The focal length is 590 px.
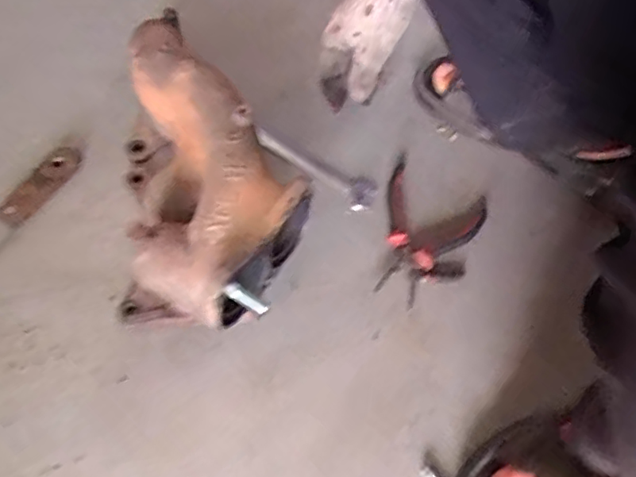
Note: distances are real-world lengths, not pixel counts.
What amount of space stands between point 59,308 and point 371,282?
0.29 m

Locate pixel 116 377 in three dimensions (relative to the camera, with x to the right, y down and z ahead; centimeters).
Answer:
(-17.9, 12.3, 52.3)

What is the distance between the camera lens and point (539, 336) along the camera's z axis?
564 millimetres

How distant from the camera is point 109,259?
1.868 ft

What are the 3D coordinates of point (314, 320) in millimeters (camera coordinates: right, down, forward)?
(-3, 76, 556)

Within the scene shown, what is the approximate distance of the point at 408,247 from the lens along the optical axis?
0.59 metres

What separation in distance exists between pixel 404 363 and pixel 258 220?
20.5cm

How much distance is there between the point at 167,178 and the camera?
1.746ft

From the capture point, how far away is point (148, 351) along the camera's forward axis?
53.5cm

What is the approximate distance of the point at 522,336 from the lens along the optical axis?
22.17 inches

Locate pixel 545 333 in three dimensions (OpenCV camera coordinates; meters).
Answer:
(0.214, 0.089, 0.565)

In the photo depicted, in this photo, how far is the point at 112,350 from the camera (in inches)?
20.91

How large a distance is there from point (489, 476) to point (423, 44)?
464mm

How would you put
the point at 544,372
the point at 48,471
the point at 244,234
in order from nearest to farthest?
the point at 244,234
the point at 48,471
the point at 544,372

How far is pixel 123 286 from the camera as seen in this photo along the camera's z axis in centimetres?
55.8

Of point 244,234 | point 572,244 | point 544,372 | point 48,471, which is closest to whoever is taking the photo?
point 244,234

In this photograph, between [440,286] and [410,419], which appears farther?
[440,286]

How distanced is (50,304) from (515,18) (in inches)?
17.93

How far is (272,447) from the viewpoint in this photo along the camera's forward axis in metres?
0.50

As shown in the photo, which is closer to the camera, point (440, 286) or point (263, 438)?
point (263, 438)

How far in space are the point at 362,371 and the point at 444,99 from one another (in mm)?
322

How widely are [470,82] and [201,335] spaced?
33.6 centimetres

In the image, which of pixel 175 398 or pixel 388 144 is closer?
pixel 175 398
